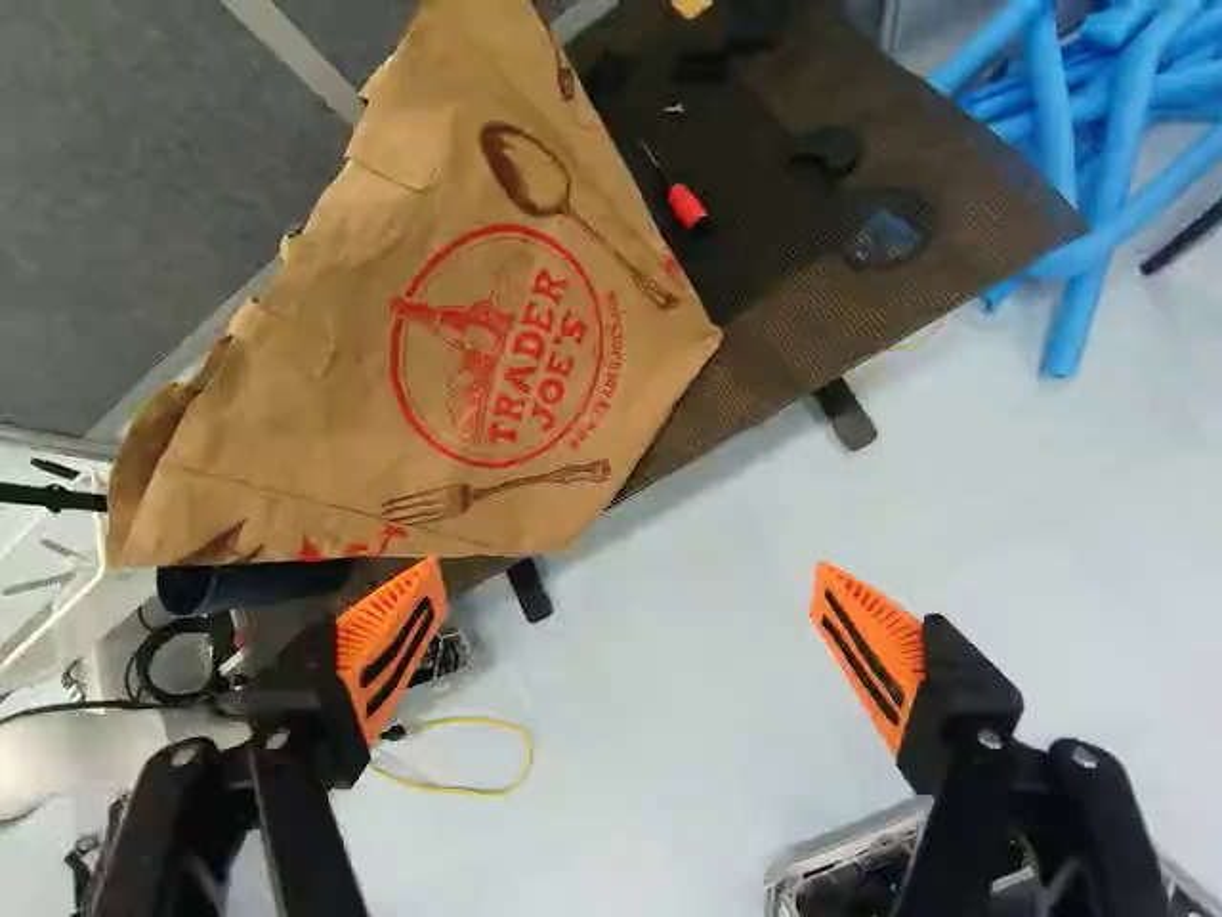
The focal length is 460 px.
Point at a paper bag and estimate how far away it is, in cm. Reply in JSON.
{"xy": [478, 333], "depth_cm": 33.8}
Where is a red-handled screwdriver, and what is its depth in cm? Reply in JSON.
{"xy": [690, 211], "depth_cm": 50.6}
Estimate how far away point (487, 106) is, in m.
0.275
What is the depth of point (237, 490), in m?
0.259
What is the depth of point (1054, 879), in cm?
9.0
